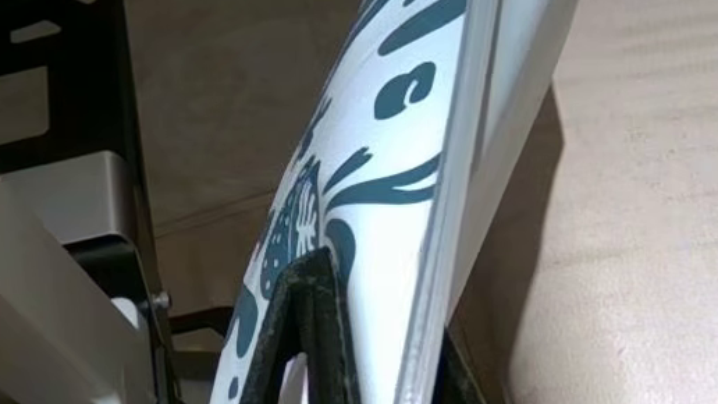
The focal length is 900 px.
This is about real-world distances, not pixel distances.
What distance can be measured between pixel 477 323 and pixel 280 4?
1.150 meters

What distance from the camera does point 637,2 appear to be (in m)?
0.352

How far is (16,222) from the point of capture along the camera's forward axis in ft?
0.964

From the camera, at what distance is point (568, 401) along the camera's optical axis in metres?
0.286

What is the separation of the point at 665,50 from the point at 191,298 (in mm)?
922

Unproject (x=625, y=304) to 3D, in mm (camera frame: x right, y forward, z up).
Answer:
(84, 296, -33)

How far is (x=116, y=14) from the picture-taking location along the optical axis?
21.17 inches

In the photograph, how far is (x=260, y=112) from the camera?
130.9 cm

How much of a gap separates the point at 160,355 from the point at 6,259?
17.1cm

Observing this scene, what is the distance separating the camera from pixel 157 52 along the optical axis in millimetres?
1402

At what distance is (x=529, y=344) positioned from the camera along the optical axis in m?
0.299

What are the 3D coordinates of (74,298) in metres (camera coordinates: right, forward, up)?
(-0.111, 0.340, -0.037)

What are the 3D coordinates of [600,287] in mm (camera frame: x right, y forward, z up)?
(78, 301, -28)

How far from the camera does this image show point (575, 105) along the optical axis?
335mm

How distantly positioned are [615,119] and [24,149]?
1.022ft

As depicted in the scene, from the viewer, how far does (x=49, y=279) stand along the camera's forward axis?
0.315 meters
